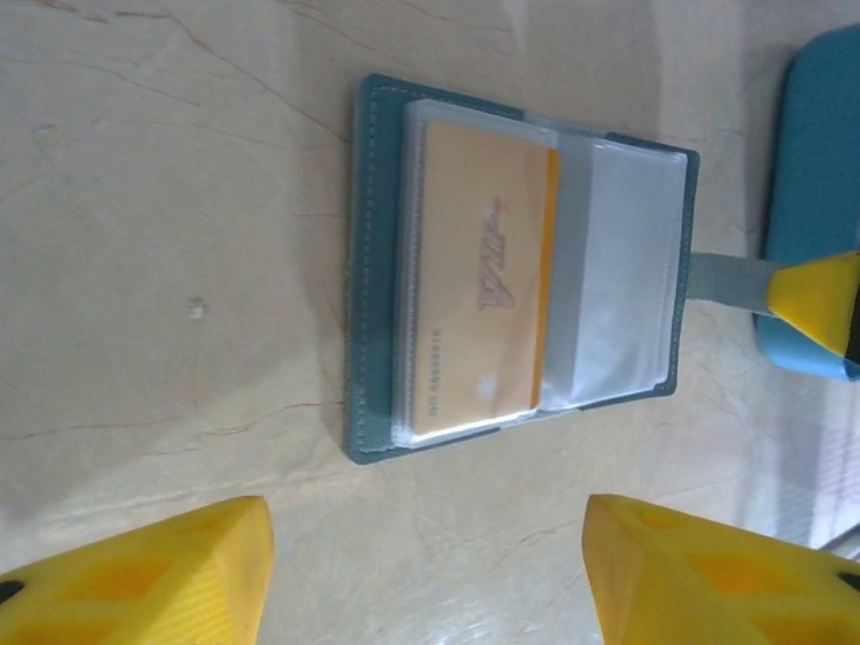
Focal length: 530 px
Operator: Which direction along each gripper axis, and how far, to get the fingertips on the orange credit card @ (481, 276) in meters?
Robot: right 0.017 m, up 0.017 m and forward 0.078 m
